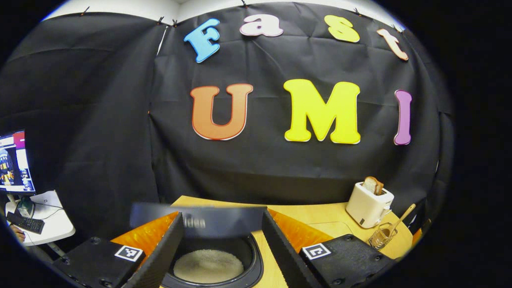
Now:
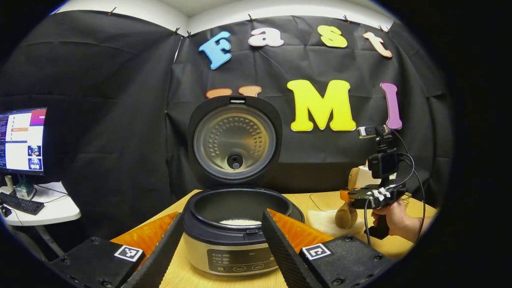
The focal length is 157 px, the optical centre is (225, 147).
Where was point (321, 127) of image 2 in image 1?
[320, 138]
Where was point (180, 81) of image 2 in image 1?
[163, 77]
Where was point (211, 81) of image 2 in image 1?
[197, 77]
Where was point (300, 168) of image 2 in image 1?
[291, 181]
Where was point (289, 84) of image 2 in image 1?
[287, 84]
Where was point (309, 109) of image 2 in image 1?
[308, 116]
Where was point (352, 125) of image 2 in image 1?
[356, 137]
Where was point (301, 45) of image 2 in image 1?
[304, 36]
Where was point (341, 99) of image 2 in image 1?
[348, 106]
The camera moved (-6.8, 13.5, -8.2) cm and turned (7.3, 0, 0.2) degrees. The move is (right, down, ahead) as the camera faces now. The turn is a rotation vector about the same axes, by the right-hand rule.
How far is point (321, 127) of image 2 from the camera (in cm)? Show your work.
In image 1: (320, 138)
Lens distortion: too large to triangulate
Estimated depth ≈ 63.6 cm
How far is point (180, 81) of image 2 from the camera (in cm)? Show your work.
In image 1: (163, 77)
Lens distortion: too large to triangulate
Estimated depth ≈ 93.4 cm
